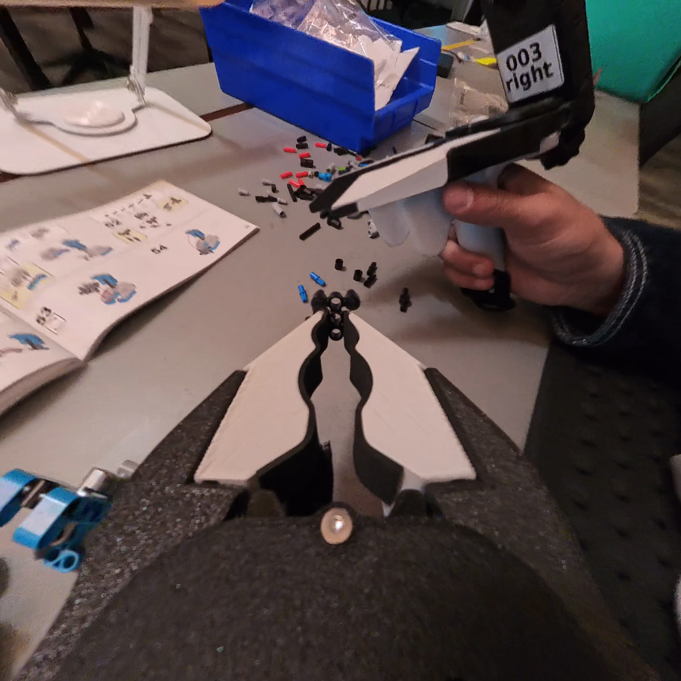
Prompt: What's the camera's distance to the spot at <525, 294>?
A: 35.2 cm B: 10.2 cm C: 15.4 cm D: 23.3 cm
Response: D

Prompt: Which is farther from the spot the photo was taken from, the small black connector at pixel <335, 308> or the bench at pixel <460, 353>?
A: the bench B: the small black connector
Response: A

Prompt: does the spot at <671, 446> sit further than 40 cm away from the lens
A: No B: Yes
Response: A

Prompt: Please compute the straight-line distance between the small black connector at pixel <335, 308> and the bench at pixel <460, 353>.
A: 3.5 cm B: 14.7 cm C: 7.2 cm
Response: B

